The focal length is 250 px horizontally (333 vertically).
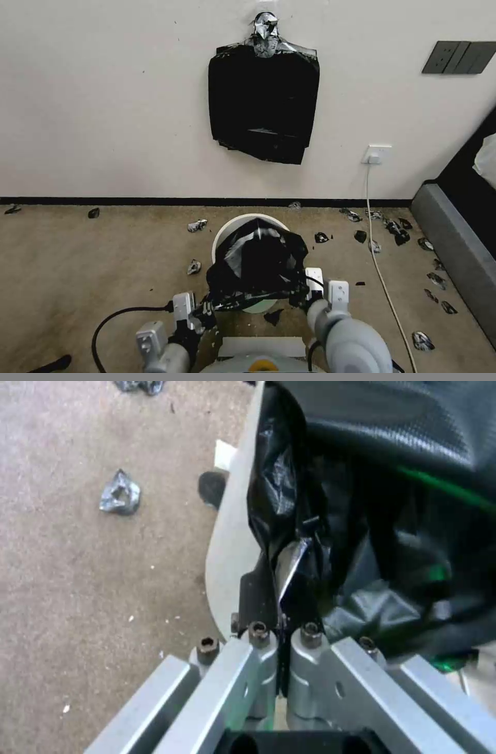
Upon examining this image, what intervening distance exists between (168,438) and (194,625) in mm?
256

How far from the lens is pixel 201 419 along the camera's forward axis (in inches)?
19.35

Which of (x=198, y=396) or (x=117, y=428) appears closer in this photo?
(x=117, y=428)

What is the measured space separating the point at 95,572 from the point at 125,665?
103 mm

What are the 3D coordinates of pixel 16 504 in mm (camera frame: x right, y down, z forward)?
(-300, -64, 323)

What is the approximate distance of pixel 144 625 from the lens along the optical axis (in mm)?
341

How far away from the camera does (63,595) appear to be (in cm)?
31.3

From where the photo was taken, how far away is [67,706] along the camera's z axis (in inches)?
11.17

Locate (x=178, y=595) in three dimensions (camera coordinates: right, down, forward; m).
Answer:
(-0.103, 0.028, 0.371)

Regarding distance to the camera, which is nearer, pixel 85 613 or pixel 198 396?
pixel 85 613

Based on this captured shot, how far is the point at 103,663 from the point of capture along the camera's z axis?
1.016 ft

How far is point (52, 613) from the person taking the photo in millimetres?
304

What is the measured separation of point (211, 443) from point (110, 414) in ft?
0.569

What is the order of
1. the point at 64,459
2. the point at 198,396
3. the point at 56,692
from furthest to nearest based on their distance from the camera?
the point at 198,396, the point at 64,459, the point at 56,692

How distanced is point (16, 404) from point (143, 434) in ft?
0.557

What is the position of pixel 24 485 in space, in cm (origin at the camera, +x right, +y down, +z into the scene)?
(-29.8, -8.4, 33.3)

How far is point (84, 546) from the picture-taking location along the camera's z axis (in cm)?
33.9

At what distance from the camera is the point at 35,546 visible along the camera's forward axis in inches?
12.46

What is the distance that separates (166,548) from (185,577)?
0.146ft

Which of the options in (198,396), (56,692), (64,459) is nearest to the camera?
(56,692)

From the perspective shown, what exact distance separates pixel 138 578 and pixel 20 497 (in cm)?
16.7

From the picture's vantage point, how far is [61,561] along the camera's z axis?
0.323 metres
